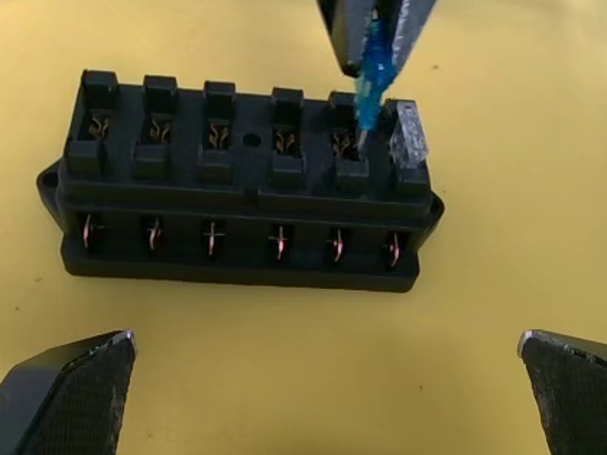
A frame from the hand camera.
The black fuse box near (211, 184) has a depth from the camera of 126 mm.
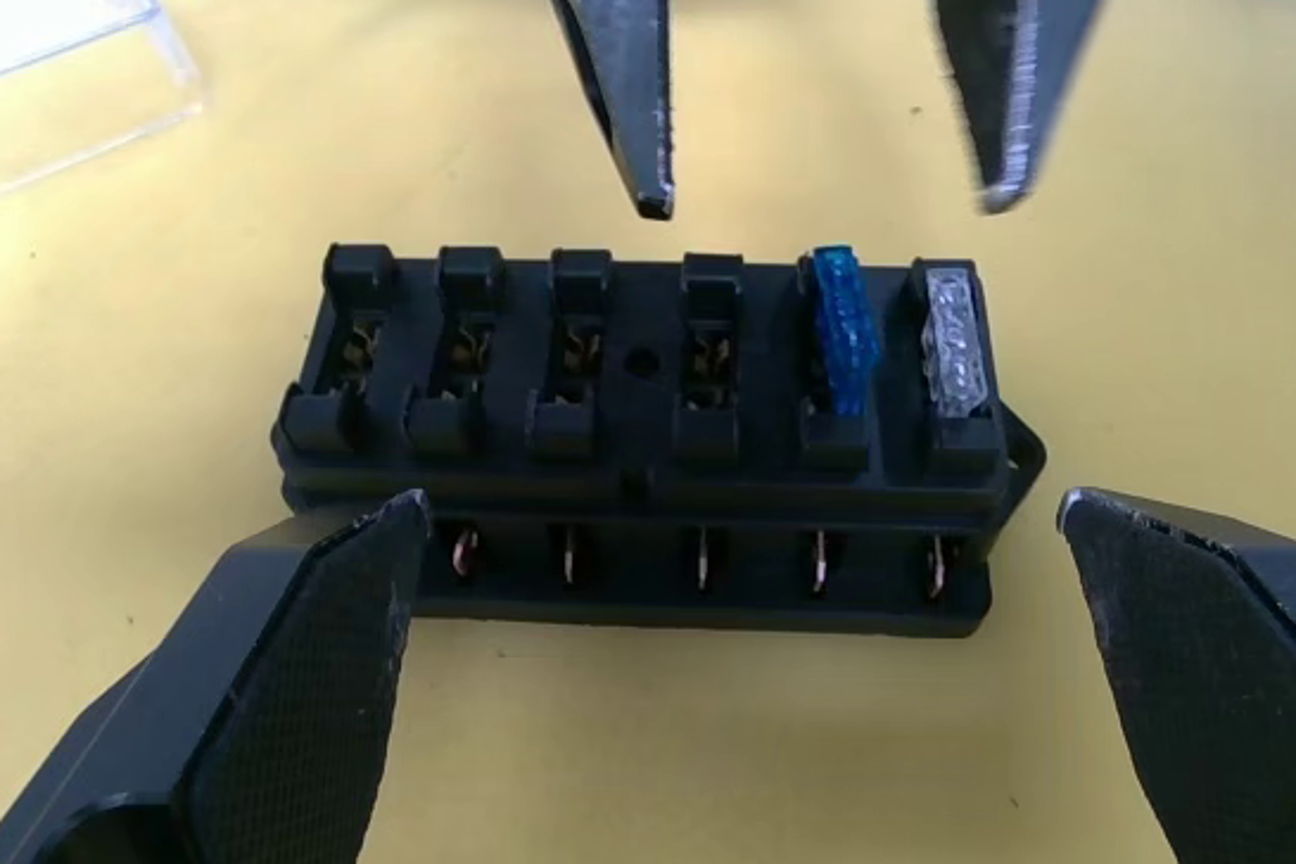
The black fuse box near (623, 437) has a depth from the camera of 114 mm.
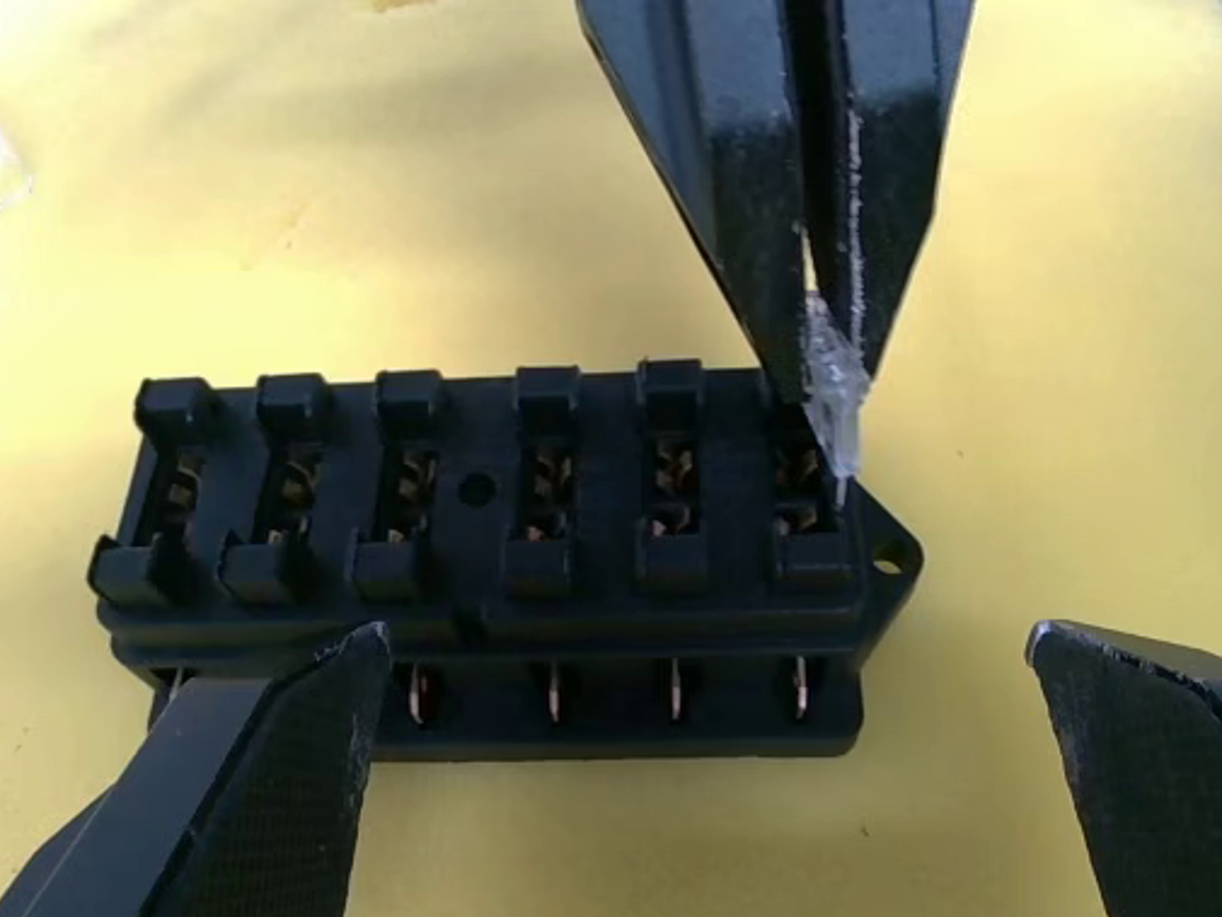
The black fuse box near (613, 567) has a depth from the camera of 107 mm.
